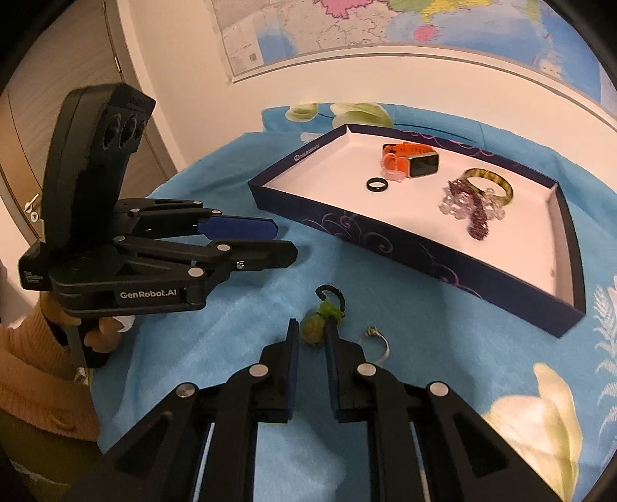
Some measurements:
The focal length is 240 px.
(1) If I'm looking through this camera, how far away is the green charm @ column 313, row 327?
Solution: The depth is 12.7 centimetres.
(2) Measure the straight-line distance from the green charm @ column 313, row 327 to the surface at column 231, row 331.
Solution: About 6.0 centimetres, straight-line.
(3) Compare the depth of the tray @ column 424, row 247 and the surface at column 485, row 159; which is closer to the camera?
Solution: The tray @ column 424, row 247, it seems.
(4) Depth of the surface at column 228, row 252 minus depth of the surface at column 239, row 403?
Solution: 5.4 centimetres more distance.
